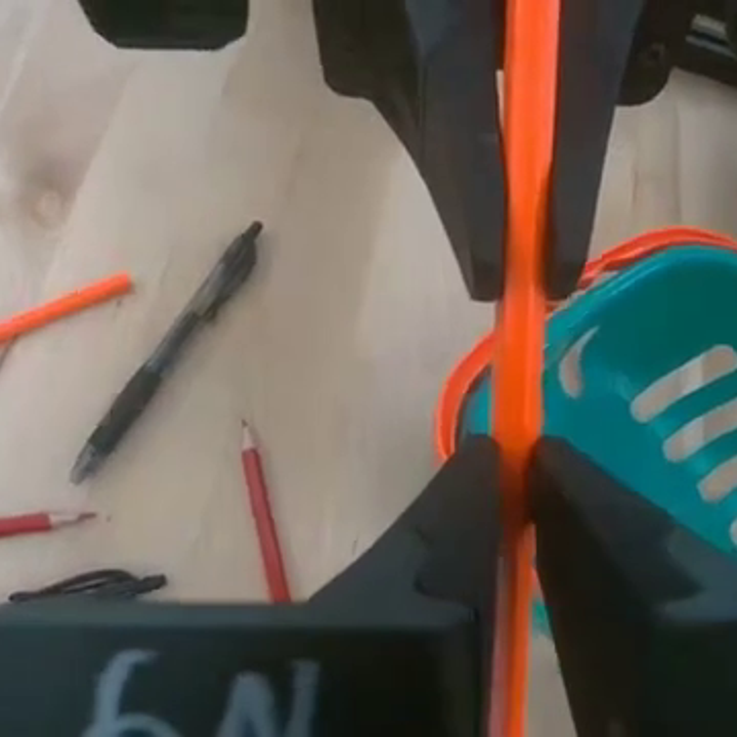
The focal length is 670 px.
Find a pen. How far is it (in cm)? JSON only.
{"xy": [230, 273], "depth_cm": 30.9}
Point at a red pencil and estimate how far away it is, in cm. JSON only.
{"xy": [258, 494], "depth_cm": 28.5}
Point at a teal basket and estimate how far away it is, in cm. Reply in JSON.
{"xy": [713, 392], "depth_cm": 31.9}
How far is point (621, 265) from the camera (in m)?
0.276
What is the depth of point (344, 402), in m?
0.309
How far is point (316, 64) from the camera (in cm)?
36.5
